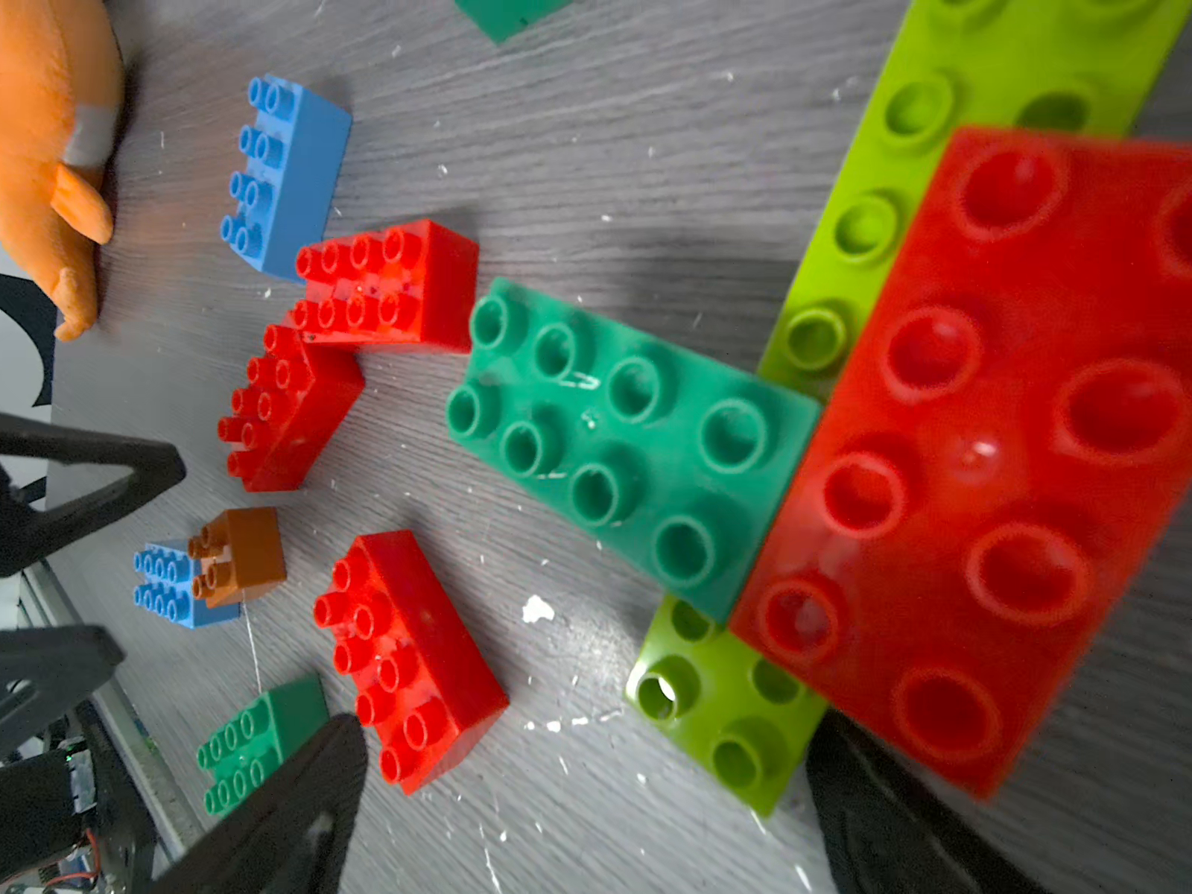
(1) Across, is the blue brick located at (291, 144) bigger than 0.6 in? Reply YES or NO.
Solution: YES
